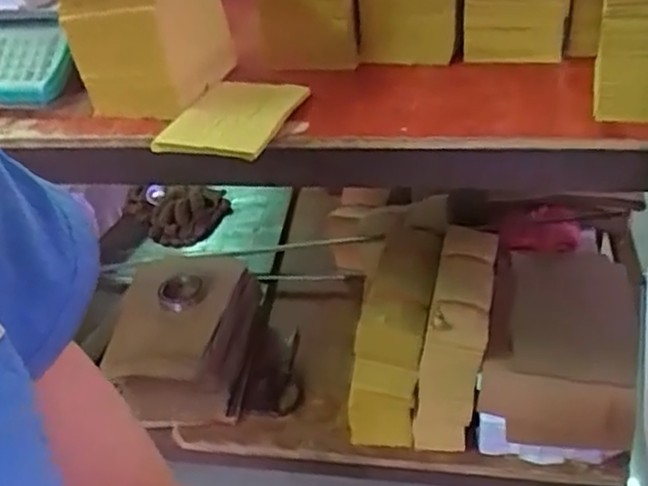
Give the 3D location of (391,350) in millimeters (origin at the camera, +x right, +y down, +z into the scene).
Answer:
(91, 144, 938)

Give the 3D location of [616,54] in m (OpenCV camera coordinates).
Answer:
(0.293, -0.189, 0.697)

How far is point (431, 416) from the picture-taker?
0.980m

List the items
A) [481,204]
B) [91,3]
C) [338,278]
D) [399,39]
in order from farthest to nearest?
1. [338,278]
2. [481,204]
3. [399,39]
4. [91,3]

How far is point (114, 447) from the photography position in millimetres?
368

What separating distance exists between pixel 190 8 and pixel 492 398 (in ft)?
2.018

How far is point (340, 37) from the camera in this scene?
2.789 feet

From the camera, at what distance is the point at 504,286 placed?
99.7 cm

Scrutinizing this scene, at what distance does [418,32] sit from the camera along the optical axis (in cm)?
90.0

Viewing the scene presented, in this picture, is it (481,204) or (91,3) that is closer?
(91,3)

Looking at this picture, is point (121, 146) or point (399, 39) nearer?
point (121, 146)

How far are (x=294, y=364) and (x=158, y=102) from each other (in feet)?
1.868

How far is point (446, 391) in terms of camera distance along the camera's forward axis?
94.4 centimetres

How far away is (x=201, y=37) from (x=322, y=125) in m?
0.197

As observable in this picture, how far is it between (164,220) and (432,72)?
0.828 metres

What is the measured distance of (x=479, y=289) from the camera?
968mm

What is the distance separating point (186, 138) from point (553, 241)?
1.974 feet

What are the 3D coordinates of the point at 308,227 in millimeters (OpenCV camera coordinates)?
(-34, -34, 1497)

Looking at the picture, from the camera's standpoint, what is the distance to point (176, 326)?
1130mm

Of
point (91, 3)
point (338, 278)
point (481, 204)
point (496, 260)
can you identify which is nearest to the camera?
point (91, 3)

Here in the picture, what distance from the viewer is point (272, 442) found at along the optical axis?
107.1 cm

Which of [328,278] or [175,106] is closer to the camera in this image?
[175,106]

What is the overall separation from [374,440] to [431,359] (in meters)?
0.187
